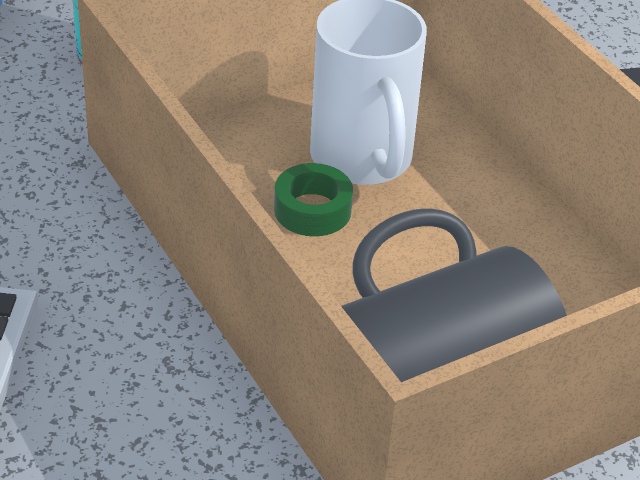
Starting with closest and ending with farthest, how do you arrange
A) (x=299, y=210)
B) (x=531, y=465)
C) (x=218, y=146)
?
1. (x=531, y=465)
2. (x=299, y=210)
3. (x=218, y=146)

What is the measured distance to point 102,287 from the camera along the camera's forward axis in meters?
0.903

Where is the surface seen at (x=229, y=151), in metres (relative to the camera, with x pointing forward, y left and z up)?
(1.000, 0.061, 0.060)

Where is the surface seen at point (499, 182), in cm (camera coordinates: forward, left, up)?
(98.9, -12.0, 3.8)

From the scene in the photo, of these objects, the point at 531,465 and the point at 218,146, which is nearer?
the point at 531,465

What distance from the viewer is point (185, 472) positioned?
0.801m

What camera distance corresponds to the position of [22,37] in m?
1.091

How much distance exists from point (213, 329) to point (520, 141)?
25.9cm

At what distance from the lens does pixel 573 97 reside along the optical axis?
3.036ft

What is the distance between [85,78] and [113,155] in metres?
0.054

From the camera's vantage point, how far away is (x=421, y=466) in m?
0.734

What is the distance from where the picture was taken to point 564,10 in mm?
1151

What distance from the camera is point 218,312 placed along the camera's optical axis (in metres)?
0.872

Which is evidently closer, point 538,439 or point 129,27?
point 538,439

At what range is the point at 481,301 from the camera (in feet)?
2.571

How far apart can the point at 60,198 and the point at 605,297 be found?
0.354 meters

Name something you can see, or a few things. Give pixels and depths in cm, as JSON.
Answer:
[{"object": "mug", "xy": [367, 88], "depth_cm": 92.7}]

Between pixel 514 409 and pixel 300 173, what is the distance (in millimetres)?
271
